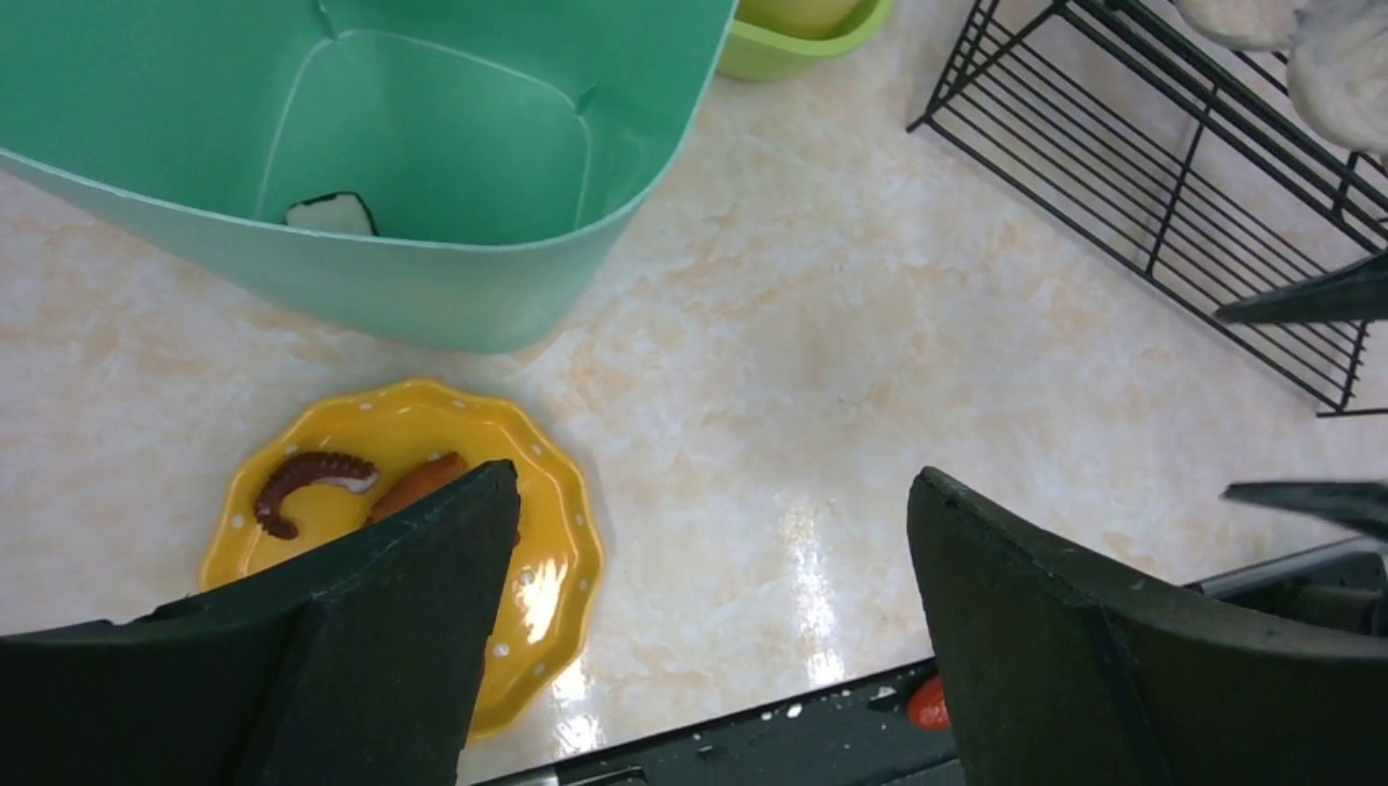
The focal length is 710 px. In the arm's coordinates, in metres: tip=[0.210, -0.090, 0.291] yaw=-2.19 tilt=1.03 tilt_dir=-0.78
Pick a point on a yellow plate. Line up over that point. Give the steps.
Yellow plate: pixel (406, 421)
Going straight down, the gripper lands at: (588, 489)
Gap right in the image ≈ -0.098 m
Gap up in the image ≈ 0.036 m
Image right, in the arm's axes = (cos(yaw), sin(yaw)) = (cos(-2.19), sin(-2.19)) = (-0.580, -0.814)
Image up, in the arm's axes = (-sin(yaw), cos(yaw)) = (0.814, -0.580)
Move = gap right × image right + gap up × image up = -0.098 × (-0.580, -0.814) + 0.036 × (0.814, -0.580) = (0.086, 0.059) m
Goal = tip + move = (0.210, -0.090) + (0.086, 0.059) = (0.296, -0.031) m
Distance to move = √(0.086² + 0.059²) = 0.104 m
Lined up before the move (within 0.02 m)? 0.104 ≥ 0.02, so no
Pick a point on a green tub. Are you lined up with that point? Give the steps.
Green tub: pixel (493, 113)
Going straight down, the gripper lands at: (588, 489)
Gap right in the image ≈ -0.060 m
Gap up in the image ≈ 0.222 m
Image right, in the arm's axes = (cos(yaw), sin(yaw)) = (cos(-2.19), sin(-2.19)) = (-0.580, -0.814)
Image up, in the arm's axes = (-sin(yaw), cos(yaw)) = (0.814, -0.580)
Move = gap right × image right + gap up × image up = -0.060 × (-0.580, -0.814) + 0.222 × (0.814, -0.580) = (0.216, -0.080) m
Goal = tip + move = (0.210, -0.090) + (0.216, -0.080) = (0.426, -0.170) m
Distance to move = √(0.216² + (-0.080)²) = 0.230 m
Lined up (within 0.02 m)? 0.230 ≥ 0.02, so no
